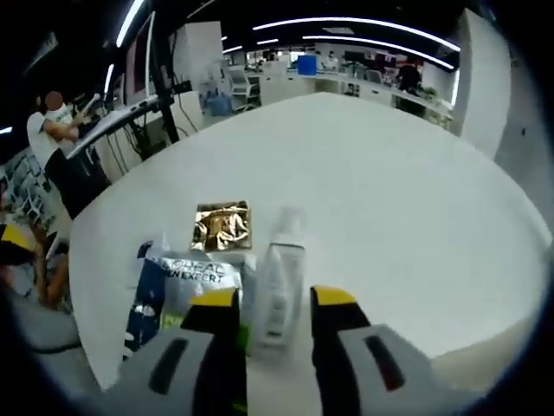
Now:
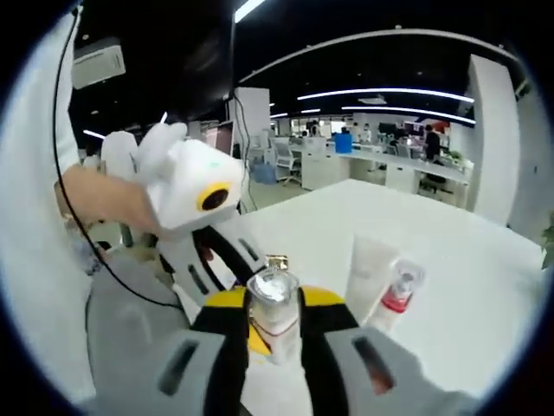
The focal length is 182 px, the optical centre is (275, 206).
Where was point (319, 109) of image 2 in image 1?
[277, 39]
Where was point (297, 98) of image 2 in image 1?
[252, 28]
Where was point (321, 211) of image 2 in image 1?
[297, 119]
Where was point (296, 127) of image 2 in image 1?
[252, 60]
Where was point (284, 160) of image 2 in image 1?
[240, 88]
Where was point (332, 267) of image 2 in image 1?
[356, 217]
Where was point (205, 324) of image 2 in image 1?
on the gripper
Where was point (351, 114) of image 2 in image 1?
[313, 44]
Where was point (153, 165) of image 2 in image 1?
out of view
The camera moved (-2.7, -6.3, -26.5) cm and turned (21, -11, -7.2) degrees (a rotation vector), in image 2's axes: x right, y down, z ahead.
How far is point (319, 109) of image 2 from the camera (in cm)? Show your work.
In image 1: (277, 39)
Lens distortion: too large to triangulate
Depth by eye ≈ 512.3 cm
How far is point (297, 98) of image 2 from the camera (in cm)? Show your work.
In image 1: (252, 28)
Lens distortion: too large to triangulate
Depth by eye ≈ 491.0 cm
